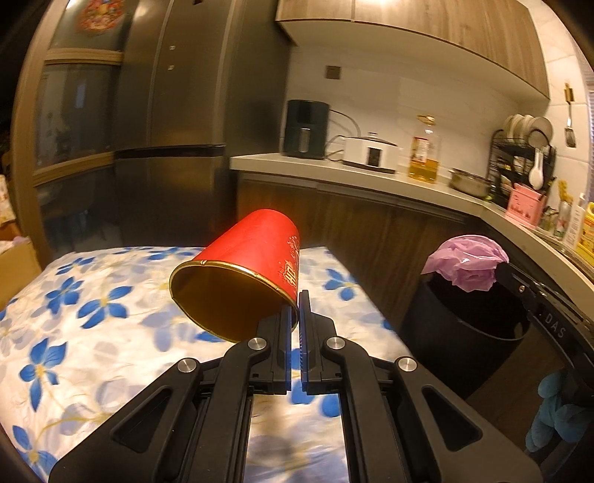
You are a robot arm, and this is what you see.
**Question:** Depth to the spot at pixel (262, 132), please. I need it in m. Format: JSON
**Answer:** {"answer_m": 1.040}

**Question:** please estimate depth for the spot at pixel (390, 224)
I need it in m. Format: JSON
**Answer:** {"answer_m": 0.791}

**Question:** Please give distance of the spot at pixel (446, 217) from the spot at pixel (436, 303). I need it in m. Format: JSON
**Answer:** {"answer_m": 0.626}

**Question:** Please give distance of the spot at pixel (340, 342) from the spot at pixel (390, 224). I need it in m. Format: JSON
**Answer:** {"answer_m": 0.796}

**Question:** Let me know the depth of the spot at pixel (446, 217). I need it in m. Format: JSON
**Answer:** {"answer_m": 0.717}

